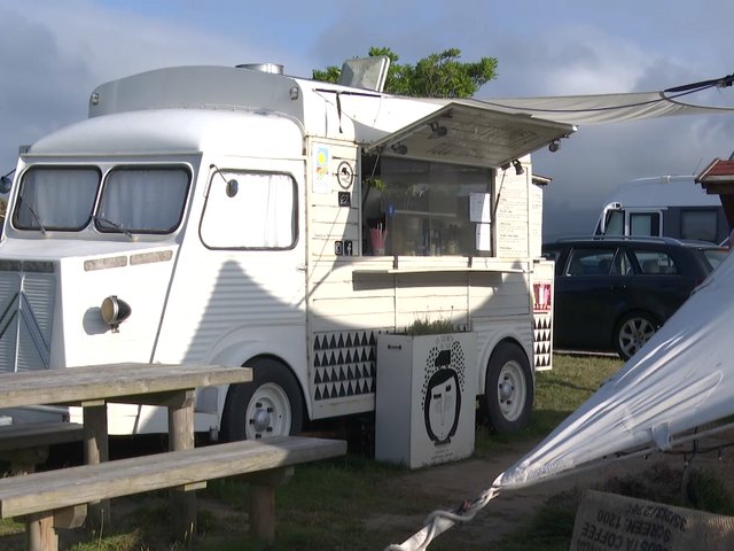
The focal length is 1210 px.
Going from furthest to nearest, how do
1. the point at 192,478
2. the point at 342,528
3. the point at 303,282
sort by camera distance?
1. the point at 303,282
2. the point at 342,528
3. the point at 192,478

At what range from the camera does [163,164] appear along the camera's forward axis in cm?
802

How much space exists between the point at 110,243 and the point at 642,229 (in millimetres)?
14012

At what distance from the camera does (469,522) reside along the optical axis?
7.13 m

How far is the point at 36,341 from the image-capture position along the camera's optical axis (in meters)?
7.46

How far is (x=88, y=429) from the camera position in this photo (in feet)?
21.8

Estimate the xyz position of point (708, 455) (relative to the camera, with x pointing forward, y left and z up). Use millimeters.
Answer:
(9297, -2616, -1376)

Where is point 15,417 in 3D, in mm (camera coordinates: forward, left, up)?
(7778, 2278, -918)

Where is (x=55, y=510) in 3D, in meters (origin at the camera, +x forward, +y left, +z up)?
(5.14, 1.33, -1.00)

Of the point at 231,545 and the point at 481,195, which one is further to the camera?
the point at 481,195

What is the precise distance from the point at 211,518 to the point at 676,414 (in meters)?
3.07

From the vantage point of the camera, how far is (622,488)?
254 inches

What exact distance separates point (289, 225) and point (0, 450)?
2.54m

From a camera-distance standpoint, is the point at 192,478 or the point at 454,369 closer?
the point at 192,478

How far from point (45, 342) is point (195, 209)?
1285mm

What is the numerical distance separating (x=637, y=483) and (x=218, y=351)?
2866 mm

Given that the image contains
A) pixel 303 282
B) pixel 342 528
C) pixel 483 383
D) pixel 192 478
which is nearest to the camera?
pixel 192 478

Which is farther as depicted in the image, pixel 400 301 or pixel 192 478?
pixel 400 301

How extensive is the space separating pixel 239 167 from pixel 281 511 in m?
2.32

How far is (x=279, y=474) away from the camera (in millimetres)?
6341

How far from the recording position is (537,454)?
15.8 feet

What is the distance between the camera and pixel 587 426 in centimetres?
482

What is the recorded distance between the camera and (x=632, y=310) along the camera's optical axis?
49.9ft
